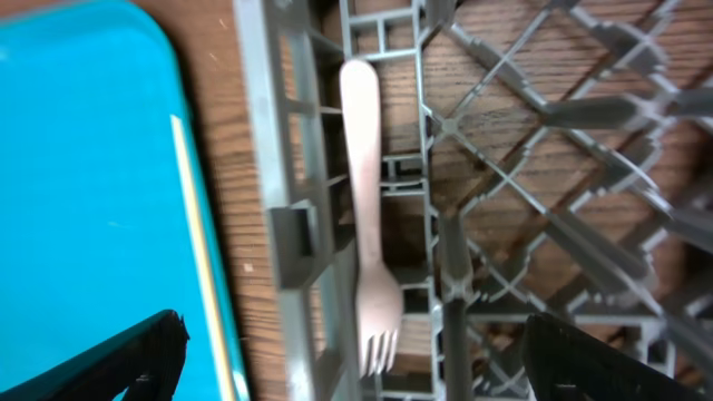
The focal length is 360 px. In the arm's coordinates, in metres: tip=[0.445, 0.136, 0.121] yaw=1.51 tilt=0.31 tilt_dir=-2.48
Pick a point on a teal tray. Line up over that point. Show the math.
Teal tray: pixel (103, 241)
Spot straight below the gripper: (397, 219)
Offset right in the image ≈ -0.219 m
Offset up in the image ≈ -0.032 m
Image right, in the arm's axes = (cos(yaw), sin(yaw)) = (cos(1.51), sin(1.51)) = (0.061, 0.998)
Image up, in the arm's axes = (-sin(yaw), cos(yaw)) = (-0.998, 0.061)
Move = offset right × image right + offset up × image up = -0.219 × (0.061, 0.998) + (-0.032) × (-0.998, 0.061) = (0.019, -0.221) m
Target = tip + move = (0.445, 0.136) + (0.019, -0.221) = (0.464, -0.085) m
Length of the move = √(0.019² + (-0.221)²) = 0.222 m
Lined up before moving (within 0.02 m)? 0.222 ≥ 0.02, so no
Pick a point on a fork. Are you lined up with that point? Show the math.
Fork: pixel (380, 296)
Spot straight below the gripper: (397, 219)
Offset right in the image ≈ -0.002 m
Offset up in the image ≈ -0.026 m
Image right, in the arm's axes = (cos(yaw), sin(yaw)) = (cos(1.51), sin(1.51)) = (0.061, 0.998)
Image up, in the arm's axes = (-sin(yaw), cos(yaw)) = (-0.998, 0.061)
Move = offset right × image right + offset up × image up = -0.002 × (0.061, 0.998) + (-0.026) × (-0.998, 0.061) = (0.026, -0.004) m
Target = tip + move = (0.445, 0.136) + (0.026, -0.004) = (0.471, 0.132) m
Length of the move = √(0.026² + (-0.004)²) = 0.026 m
Lined up (within 0.02 m)? 0.026 ≥ 0.02, so no
